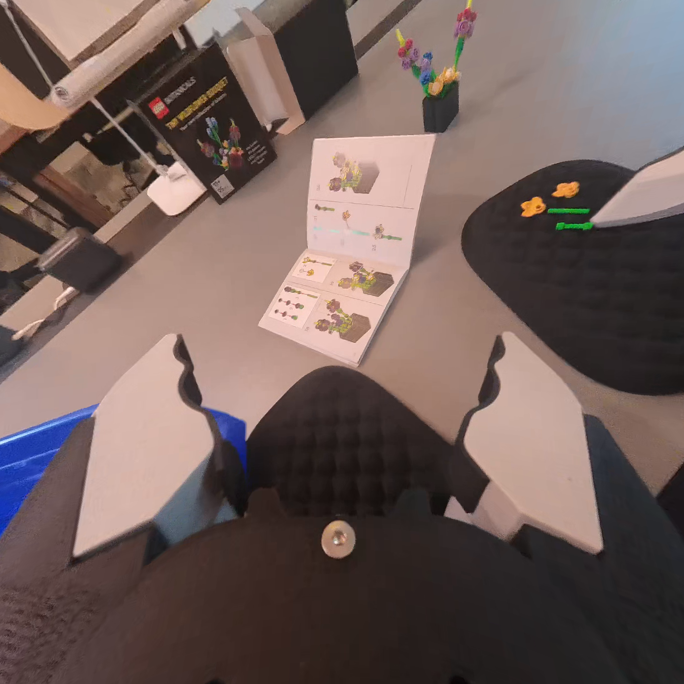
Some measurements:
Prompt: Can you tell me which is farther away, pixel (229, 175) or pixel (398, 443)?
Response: pixel (229, 175)

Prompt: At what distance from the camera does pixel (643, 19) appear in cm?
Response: 29.2 centimetres

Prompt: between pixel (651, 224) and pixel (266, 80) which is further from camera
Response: pixel (266, 80)

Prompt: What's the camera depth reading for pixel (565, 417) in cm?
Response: 7.7 centimetres

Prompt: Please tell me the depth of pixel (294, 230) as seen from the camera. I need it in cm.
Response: 33.7 centimetres

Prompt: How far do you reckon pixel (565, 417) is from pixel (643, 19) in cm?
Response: 47.9 centimetres

